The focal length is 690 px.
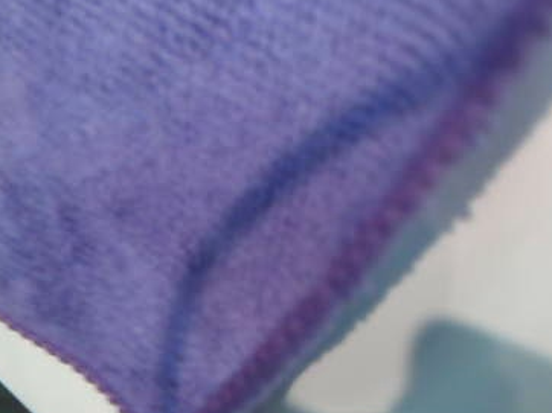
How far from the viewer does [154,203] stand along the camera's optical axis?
0.101m

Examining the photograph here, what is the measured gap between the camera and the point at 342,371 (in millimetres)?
97

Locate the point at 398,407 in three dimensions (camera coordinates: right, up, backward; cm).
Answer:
(1.6, -2.7, -9.4)

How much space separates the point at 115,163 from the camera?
10.1cm

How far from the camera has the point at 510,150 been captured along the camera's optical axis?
74 millimetres

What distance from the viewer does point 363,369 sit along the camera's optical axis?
3.72 inches

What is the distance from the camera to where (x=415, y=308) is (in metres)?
0.086

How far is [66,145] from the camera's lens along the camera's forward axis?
106mm

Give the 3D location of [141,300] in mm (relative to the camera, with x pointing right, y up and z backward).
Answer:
(-22, -15, -111)

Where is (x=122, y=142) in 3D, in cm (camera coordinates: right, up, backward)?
(-2.2, 0.9, -9.9)

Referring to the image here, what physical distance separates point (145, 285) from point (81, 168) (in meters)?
0.021

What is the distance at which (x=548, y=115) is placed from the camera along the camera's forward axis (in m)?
0.071

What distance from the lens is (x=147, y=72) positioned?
92 millimetres
